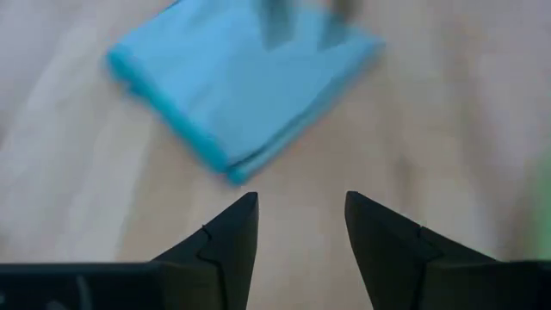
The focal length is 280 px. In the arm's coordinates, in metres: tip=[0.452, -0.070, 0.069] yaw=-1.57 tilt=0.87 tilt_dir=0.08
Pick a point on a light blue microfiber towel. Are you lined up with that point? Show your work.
Light blue microfiber towel: at (241, 86)
Where the gripper would land if lowered straight down: (305, 246)
Offset right in the image ≈ -0.047 m
Offset up in the image ≈ 0.130 m
Image right, in the arm's axes = (cos(yaw), sin(yaw)) = (cos(-1.57), sin(-1.57)) = (0.001, -1.000)
Image up, in the arm's axes = (-sin(yaw), cos(yaw)) = (1.000, 0.001)
Move = offset right × image right + offset up × image up = -0.047 × (0.001, -1.000) + 0.130 × (1.000, 0.001) = (0.130, 0.047) m
New position = tip + move = (0.452, -0.070) + (0.130, 0.047) = (0.582, -0.023) m
Distance to move = √(0.130² + 0.047²) = 0.138 m
Lined up (within 0.02 m)? 0.138 ≥ 0.02, so no
